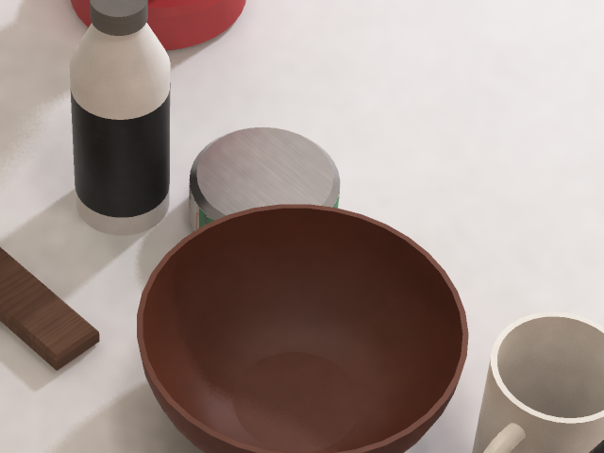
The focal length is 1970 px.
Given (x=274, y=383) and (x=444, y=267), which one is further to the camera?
(x=444, y=267)

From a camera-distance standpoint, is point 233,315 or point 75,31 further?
point 75,31

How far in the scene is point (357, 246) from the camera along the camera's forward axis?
1056 mm

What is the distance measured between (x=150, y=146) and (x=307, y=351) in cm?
14.0

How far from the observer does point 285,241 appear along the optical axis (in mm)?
1059

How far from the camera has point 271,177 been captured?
43.53 inches

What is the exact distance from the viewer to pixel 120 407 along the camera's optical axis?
1035 mm

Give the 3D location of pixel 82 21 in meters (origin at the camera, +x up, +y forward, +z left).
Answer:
(0.128, 1.233, 0.137)

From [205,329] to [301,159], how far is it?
0.127 metres

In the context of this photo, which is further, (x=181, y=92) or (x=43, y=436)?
(x=181, y=92)

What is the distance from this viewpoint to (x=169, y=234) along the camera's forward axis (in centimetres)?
112.0

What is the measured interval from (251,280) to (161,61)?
0.416 ft

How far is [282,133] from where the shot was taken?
3.709 feet

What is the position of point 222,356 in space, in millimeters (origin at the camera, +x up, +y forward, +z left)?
(-69, 1051, 43)

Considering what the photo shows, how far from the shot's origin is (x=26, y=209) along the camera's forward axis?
112.7cm

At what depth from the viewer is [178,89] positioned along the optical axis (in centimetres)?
120.2

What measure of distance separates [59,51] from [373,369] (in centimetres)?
31.2

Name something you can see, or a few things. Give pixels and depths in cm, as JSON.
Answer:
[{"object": "bottle", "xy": [121, 120], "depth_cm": 105.1}]
